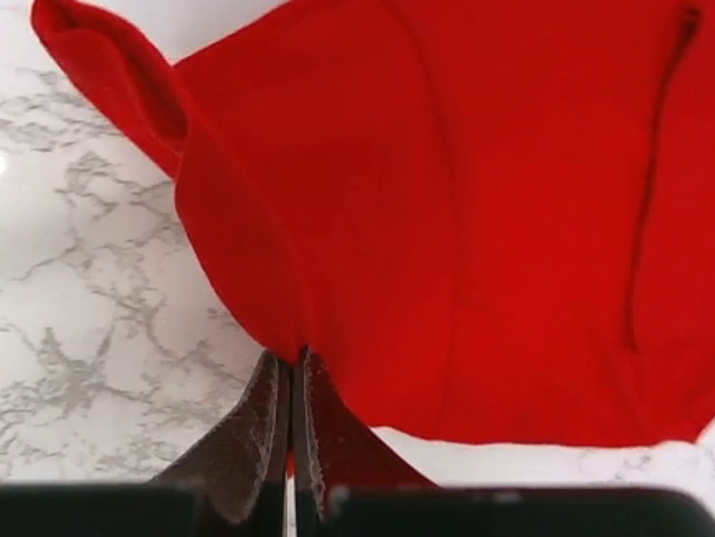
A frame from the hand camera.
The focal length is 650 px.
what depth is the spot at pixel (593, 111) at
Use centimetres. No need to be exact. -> 27
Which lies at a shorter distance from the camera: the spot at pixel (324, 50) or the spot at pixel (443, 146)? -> spot at pixel (324, 50)
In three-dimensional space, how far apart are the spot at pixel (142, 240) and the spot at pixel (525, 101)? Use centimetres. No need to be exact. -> 15
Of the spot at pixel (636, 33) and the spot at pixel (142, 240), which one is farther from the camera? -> spot at pixel (636, 33)
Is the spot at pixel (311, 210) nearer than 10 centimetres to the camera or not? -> no
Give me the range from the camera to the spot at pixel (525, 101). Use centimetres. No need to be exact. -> 25
